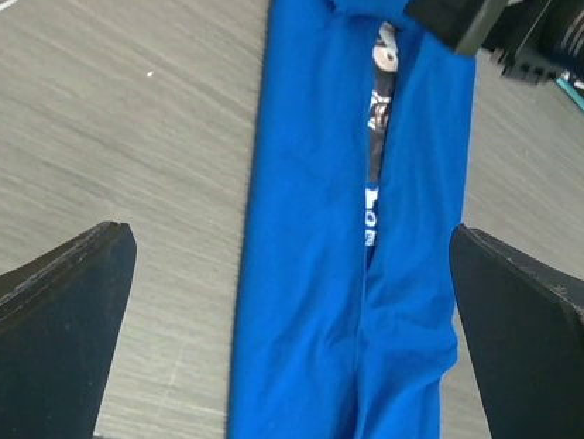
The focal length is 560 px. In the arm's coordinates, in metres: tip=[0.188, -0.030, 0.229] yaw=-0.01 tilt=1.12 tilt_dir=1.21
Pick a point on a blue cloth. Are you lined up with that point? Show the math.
Blue cloth: at (344, 343)
Going straight down, the gripper lands at: (73, 242)
Gap right in the image ≈ 0.205 m
Gap up in the image ≈ -0.078 m
Image right, in the arm's axes = (cos(yaw), sin(yaw)) = (cos(-0.01), sin(-0.01)) = (1.000, -0.010)
Image up, in the arm's axes = (-sin(yaw), cos(yaw)) = (0.010, 1.000)
Move = gap right × image right + gap up × image up = 0.205 × (1.000, -0.010) + (-0.078) × (0.010, 1.000) = (0.204, -0.080) m
Goal = tip + move = (0.188, -0.030) + (0.204, -0.080) = (0.392, -0.110) m
Length of the move = √(0.204² + (-0.080)²) = 0.219 m
Lined up (within 0.02 m)? 0.219 ≥ 0.02, so no
